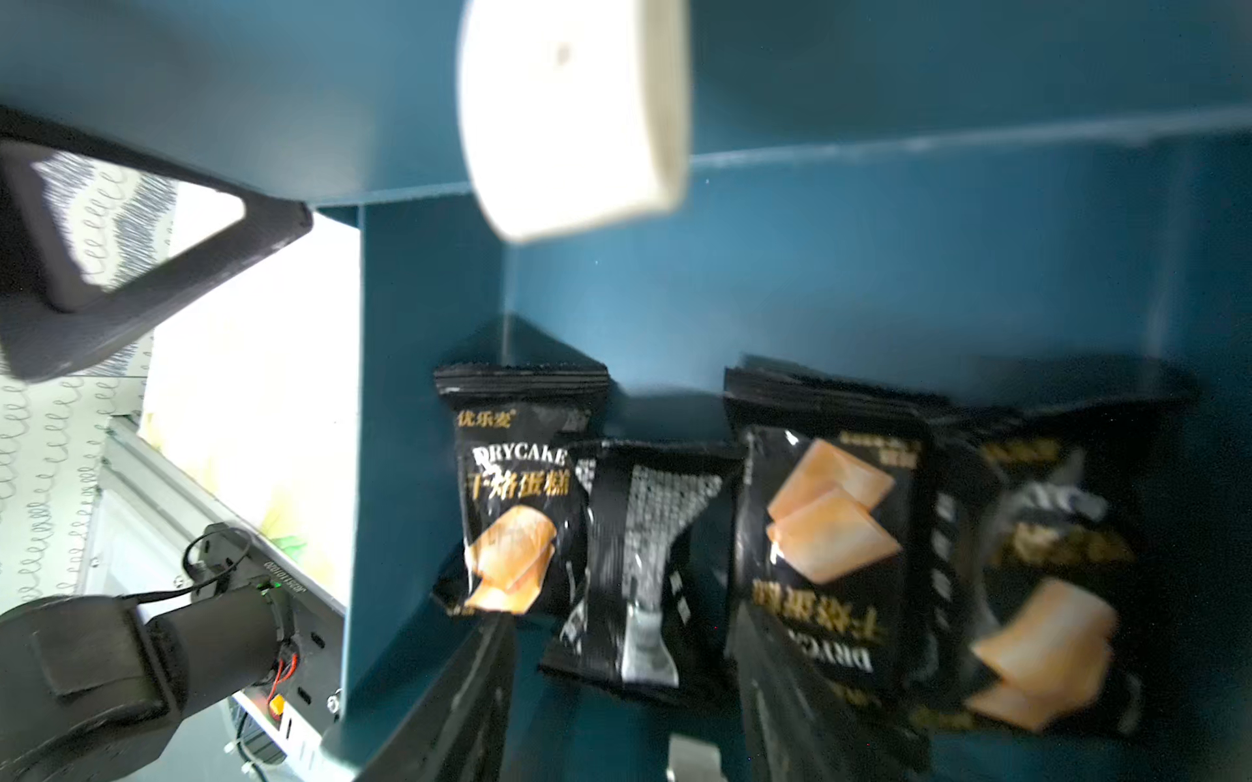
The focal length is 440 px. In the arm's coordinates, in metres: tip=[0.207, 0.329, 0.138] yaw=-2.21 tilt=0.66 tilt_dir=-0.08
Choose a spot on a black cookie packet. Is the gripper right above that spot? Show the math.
Black cookie packet: at (523, 411)
Where the gripper would land: (644, 607)
Error right in the picture ≈ -0.041 m
Error up in the picture ≈ 0.045 m
Picture right, in the arm's axes = (cos(yaw), sin(yaw)) = (cos(-2.21), sin(-2.21)) = (-0.597, -0.803)
Picture up, in the arm's axes = (-sin(yaw), cos(yaw)) = (0.803, -0.597)
Move = error right × picture right + error up × picture up = -0.041 × (-0.597, -0.803) + 0.045 × (0.803, -0.597) = (0.061, 0.006) m
Target = tip + move = (0.207, 0.329) + (0.061, 0.006) = (0.268, 0.335) m
Distance to move = √(0.061² + 0.006²) = 0.061 m
Lined up (within 0.02 m)? 0.061 ≥ 0.02, so no
